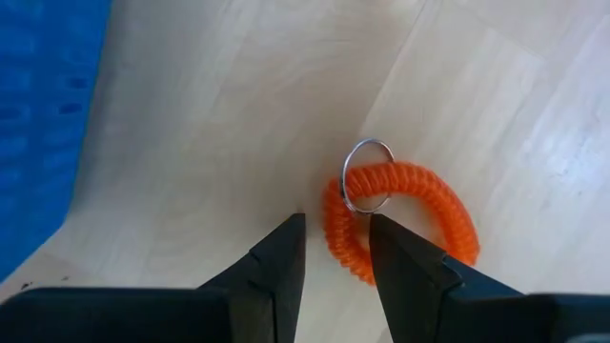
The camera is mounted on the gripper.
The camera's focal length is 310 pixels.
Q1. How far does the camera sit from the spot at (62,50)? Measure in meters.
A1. 0.073 m

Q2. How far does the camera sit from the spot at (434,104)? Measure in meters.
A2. 0.101 m

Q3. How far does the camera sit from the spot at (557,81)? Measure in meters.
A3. 0.103 m

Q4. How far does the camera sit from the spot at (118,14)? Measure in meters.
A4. 0.089 m

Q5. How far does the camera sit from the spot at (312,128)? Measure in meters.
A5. 0.100 m

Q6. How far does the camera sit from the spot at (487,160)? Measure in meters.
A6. 0.107 m

